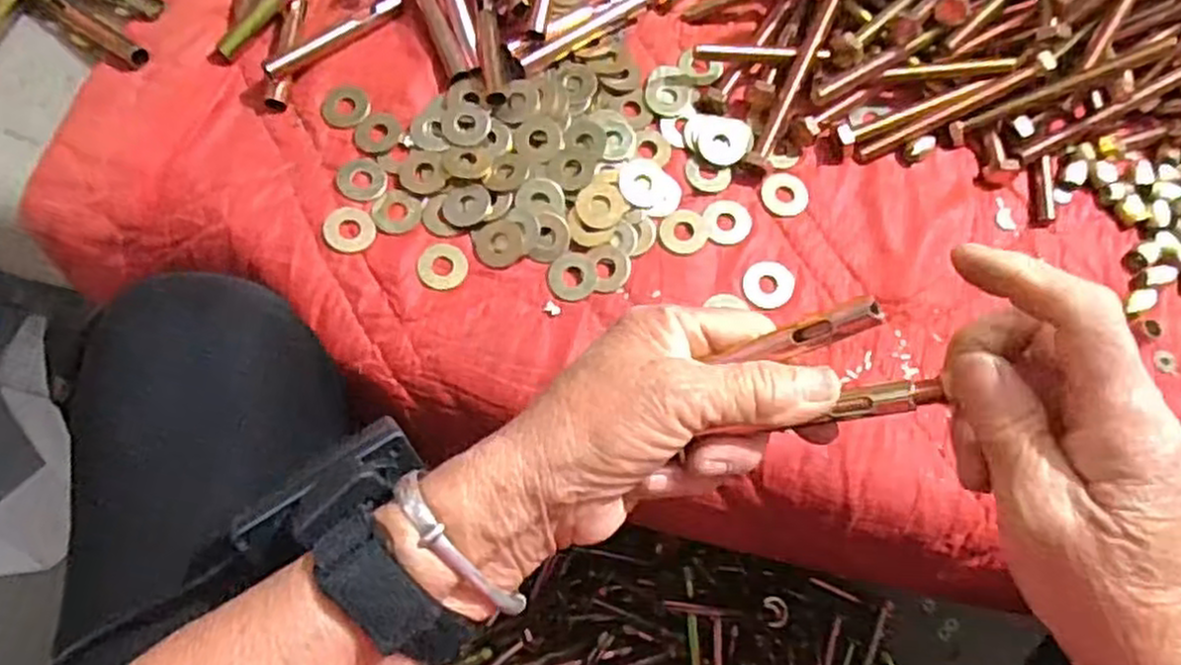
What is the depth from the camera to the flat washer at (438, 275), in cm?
38.3
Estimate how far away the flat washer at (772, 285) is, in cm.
38.8
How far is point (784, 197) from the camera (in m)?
0.401
